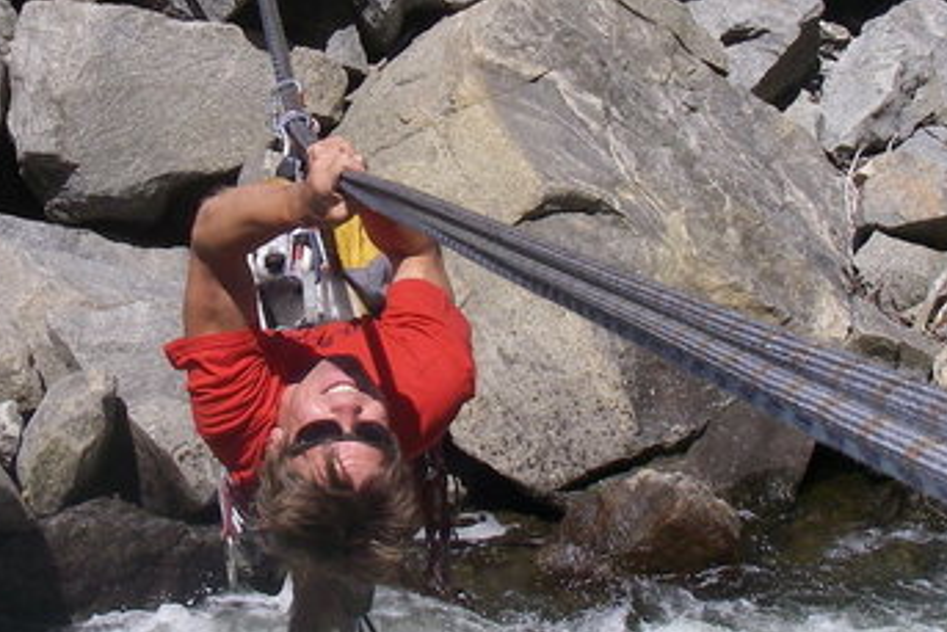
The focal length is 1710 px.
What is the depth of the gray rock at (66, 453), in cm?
465.6
